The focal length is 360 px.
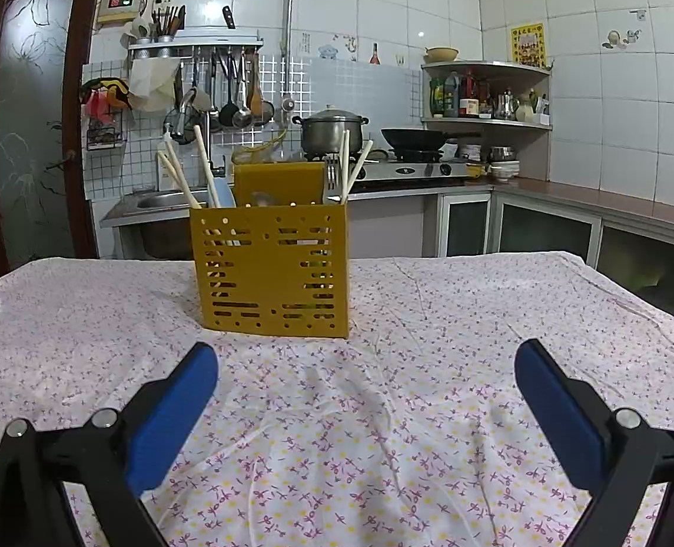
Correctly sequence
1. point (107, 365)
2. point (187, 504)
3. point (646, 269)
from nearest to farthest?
point (187, 504), point (107, 365), point (646, 269)

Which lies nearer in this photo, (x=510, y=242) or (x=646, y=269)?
(x=646, y=269)

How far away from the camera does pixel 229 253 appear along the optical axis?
339 mm

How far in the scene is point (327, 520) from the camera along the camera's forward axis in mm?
167

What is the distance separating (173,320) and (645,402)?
18.51 inches

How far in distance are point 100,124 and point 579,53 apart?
91.67 inches

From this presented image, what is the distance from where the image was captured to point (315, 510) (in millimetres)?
173

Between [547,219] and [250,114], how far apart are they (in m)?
1.315

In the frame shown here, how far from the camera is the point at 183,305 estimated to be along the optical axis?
0.422 meters

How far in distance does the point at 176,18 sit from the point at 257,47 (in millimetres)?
408

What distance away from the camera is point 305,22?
1457 mm

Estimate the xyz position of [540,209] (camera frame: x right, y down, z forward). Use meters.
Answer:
(0.820, -0.247, 1.287)

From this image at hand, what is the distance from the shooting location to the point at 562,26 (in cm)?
137.4

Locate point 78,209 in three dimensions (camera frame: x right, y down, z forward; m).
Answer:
(-1.176, -0.249, 1.317)

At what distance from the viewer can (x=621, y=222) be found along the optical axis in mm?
965

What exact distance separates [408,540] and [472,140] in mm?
2206

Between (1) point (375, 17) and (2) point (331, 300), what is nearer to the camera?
(2) point (331, 300)

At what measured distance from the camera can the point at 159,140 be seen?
4.522 ft

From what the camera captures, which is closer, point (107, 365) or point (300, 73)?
point (107, 365)

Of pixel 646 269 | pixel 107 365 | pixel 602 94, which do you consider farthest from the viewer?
pixel 602 94

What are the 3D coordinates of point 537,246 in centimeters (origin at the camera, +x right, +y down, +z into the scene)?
(84.7, -10.1, 137.3)

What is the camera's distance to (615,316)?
0.333 m

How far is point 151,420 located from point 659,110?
1982 millimetres
